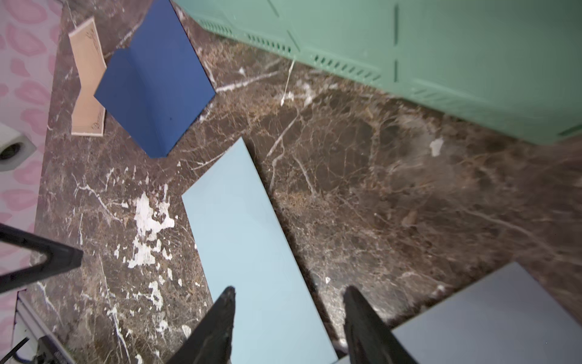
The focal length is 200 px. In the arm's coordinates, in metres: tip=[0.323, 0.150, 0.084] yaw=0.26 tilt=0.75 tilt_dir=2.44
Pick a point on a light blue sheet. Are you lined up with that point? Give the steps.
Light blue sheet: pixel (279, 334)
Going straight down, the gripper lands at: (334, 263)
Offset right in the image: about -0.049 m
Offset up in the image: about -0.061 m
Image right, in the arm's axes = (cos(yaw), sin(yaw)) = (cos(0.26), sin(0.26)) = (0.966, 0.257)
Image up, in the arm's axes = (-sin(yaw), cos(yaw)) = (-0.257, 0.966)
Move = offset right * image right + offset up * image up = -0.049 * (0.966, 0.257) + (-0.061) * (-0.257, 0.966) = (-0.032, -0.072) m
Target = tip + move = (0.323, 0.150) + (-0.032, -0.072) = (0.291, 0.078) m
Length of the move = sqrt((-0.032)^2 + (-0.072)^2) = 0.079 m
Lined up (within 0.02 m)? 0.079 >= 0.02, so no
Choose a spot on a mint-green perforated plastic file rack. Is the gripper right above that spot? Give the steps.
Mint-green perforated plastic file rack: pixel (486, 61)
Going straight down, the gripper lands at: (334, 263)
Offset right in the image: about 0.081 m
Offset up in the image: about 0.095 m
Image right, in the arm's axes = (cos(yaw), sin(yaw)) = (cos(0.26), sin(0.26)) = (0.966, 0.257)
Image up, in the arm's axes = (-sin(yaw), cos(yaw)) = (-0.257, 0.966)
Move = offset right * image right + offset up * image up = 0.081 * (0.966, 0.257) + 0.095 * (-0.257, 0.966) = (0.054, 0.113) m
Target = tip + move = (0.323, 0.150) + (0.054, 0.113) = (0.377, 0.263) m
Length of the move = sqrt(0.054^2 + 0.113^2) = 0.125 m
Lined up (within 0.02 m)? 0.125 >= 0.02, so no
